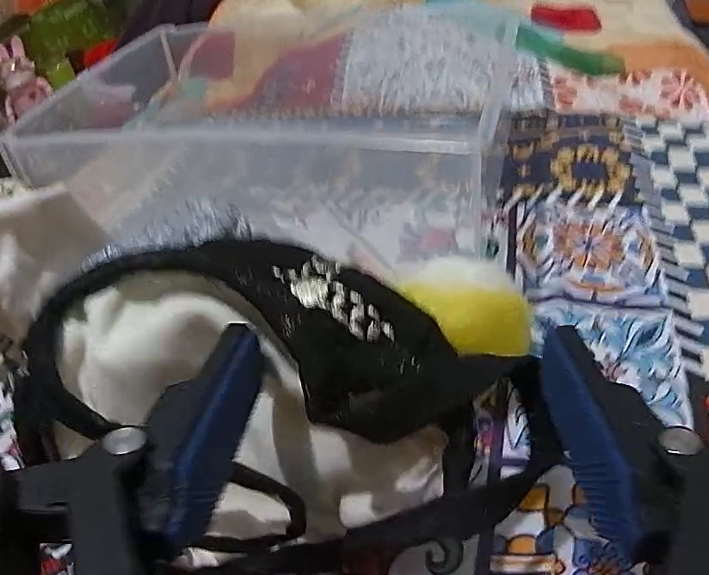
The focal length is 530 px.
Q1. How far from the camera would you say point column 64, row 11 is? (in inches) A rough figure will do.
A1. 55 in

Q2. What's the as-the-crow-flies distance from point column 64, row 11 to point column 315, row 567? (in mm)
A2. 1836 mm

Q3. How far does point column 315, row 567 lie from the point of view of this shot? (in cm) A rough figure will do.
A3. 14 cm

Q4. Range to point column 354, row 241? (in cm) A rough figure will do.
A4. 20 cm

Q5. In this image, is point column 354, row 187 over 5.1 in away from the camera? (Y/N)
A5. Y

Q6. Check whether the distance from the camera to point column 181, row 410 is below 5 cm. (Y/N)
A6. N

